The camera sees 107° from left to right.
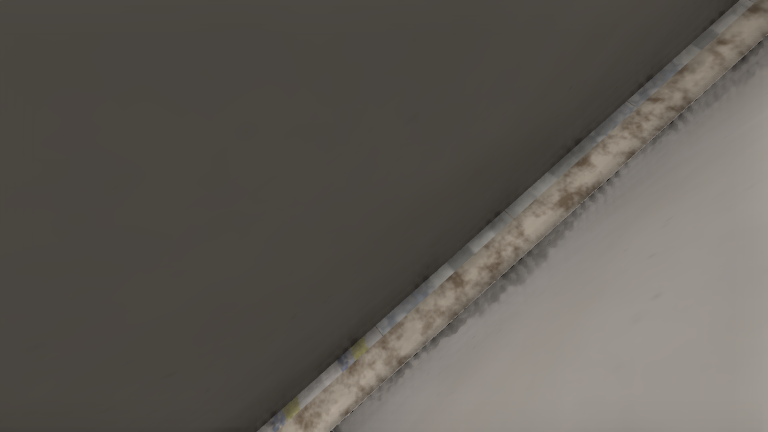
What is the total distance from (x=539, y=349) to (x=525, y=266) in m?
0.343

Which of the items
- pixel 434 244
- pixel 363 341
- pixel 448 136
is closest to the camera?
pixel 448 136

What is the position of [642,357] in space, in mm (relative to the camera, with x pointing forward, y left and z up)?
(78, -70, -39)

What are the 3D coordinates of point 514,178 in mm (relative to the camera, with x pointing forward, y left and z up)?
(397, -181, 52)

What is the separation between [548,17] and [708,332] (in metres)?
0.122

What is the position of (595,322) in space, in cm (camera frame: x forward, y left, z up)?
(11.6, -8.5, -4.3)

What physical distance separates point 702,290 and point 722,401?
44 mm

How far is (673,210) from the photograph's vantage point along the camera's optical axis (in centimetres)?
15.6

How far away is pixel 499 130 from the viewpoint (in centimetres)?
18.9

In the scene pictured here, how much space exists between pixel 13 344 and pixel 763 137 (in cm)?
29.8

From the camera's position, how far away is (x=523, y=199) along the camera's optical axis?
2.191 ft

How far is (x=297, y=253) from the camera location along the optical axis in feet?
0.414

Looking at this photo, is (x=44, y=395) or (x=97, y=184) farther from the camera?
(x=44, y=395)

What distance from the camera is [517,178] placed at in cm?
41.7

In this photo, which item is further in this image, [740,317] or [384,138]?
[384,138]

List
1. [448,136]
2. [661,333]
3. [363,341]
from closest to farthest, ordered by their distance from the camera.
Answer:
[661,333], [448,136], [363,341]

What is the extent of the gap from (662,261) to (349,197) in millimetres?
130

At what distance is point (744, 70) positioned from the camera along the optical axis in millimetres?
432

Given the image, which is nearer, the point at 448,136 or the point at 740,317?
the point at 740,317

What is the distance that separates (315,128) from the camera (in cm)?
7.8

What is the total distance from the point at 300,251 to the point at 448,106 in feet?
0.291

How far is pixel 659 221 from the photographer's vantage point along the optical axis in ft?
0.519

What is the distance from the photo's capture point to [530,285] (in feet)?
0.934
